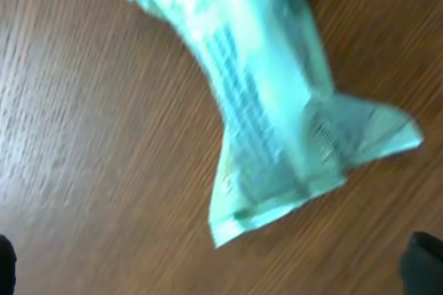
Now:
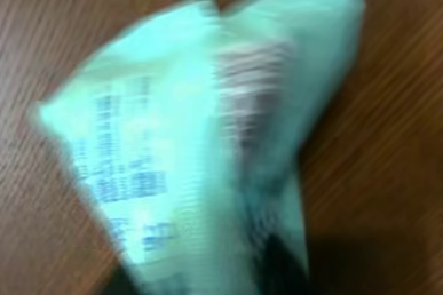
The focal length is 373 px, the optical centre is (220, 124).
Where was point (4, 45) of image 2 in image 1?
out of view
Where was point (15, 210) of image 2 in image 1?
[76, 93]
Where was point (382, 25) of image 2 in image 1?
out of view
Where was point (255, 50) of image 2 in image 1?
out of view
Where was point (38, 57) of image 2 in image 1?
out of view
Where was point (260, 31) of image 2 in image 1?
out of view
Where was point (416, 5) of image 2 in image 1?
out of view
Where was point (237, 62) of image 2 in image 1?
out of view
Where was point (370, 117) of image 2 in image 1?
out of view
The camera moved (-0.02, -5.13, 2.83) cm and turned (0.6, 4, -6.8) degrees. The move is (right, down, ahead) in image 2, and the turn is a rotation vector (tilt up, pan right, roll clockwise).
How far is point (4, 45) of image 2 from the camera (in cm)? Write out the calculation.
In image 1: out of view, so can't triangulate
Depth by eye ≈ 11.2 cm
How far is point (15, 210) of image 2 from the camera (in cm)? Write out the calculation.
In image 1: (76, 93)
Lens distortion: small
Corrected for the turn = (76, 93) rotated by (-0.6, -4, 6.8) degrees = (50, 77)
Parallax in y = 77 − 210 = -133 px
Pixels from centre = 77 − 124 = -47 px
Depth = (focal length × move down − pixels from centre × move ahead) ÷ parallax = (373 × (-5.13) − (-47) × 2.83) ÷ (-133) = (-1913.49 − (-133.01)) ÷ (-133) = -1780.48 ÷ (-133) = 13.4 cm
